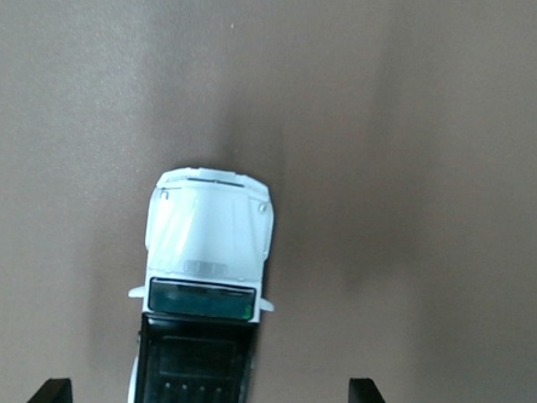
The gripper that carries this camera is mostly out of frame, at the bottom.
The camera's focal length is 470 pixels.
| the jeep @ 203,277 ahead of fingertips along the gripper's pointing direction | 0.02 metres |
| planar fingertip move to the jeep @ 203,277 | 0.00 metres left / 0.03 metres up |
